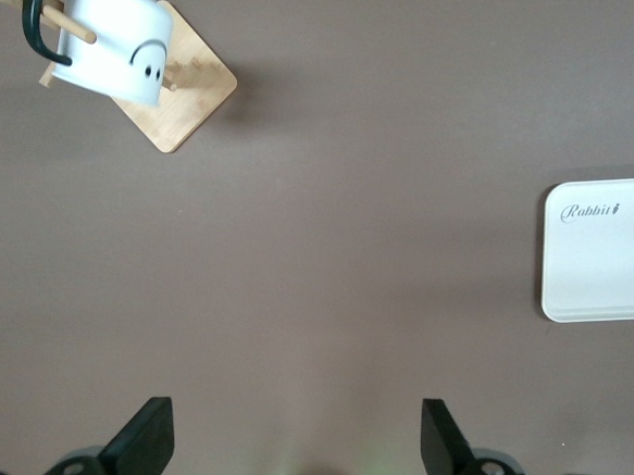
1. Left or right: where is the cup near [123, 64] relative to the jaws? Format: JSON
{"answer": "left"}
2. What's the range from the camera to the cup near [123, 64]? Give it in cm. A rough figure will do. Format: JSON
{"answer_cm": 37}
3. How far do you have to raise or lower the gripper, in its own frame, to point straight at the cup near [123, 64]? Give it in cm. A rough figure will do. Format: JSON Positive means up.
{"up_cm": 22}
